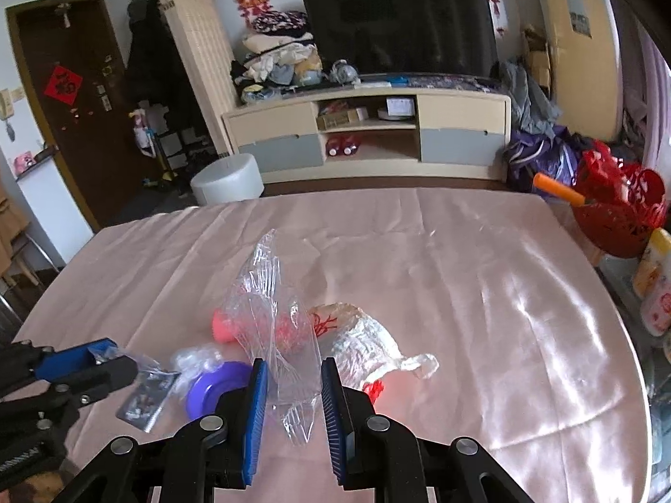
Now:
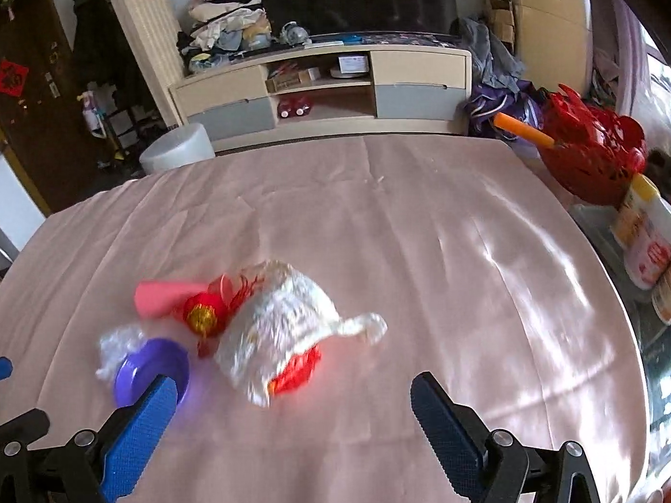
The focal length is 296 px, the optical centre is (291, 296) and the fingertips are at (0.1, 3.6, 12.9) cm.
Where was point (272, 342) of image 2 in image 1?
[348, 372]
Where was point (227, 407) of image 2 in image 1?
[298, 426]
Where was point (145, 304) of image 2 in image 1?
[222, 329]
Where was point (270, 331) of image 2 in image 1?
[347, 363]
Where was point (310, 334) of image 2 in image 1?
[379, 368]
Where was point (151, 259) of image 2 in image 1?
[219, 287]
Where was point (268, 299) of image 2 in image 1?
[344, 337]
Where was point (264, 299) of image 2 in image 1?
[341, 336]
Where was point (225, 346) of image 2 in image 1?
[301, 373]
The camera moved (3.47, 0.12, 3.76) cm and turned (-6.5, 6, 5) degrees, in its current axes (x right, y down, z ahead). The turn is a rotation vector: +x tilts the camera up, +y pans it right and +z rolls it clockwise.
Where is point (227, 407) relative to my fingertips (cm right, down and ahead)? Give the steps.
Match in image 1: (298, 426)
Lens distortion: too large to triangulate
Estimated depth ≈ 19.8 cm
Right of the camera ≈ -4.6 cm
Down from the camera ≈ 8.0 cm
Offset = (right, down, depth) - fingertips = (-4.6, 8.0, 19.8) - (0.1, 3.6, 12.9) = (-4.7, 4.4, 6.9) cm
Is that point where the fingertips would close? no
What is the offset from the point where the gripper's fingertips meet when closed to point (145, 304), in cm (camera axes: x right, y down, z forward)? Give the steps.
Match in image 1: (222, 329)
Lens distortion: too large to triangulate
Estimated depth ≈ 24.1 cm
Right of the camera ≈ -13.0 cm
Down from the camera ≈ 0.7 cm
Offset = (right, down, depth) - fingertips = (-13.0, 0.7, 24.1) - (0.1, 3.6, 12.9) = (-13.1, -2.9, 11.2) cm
Is that point where the fingertips would close? no
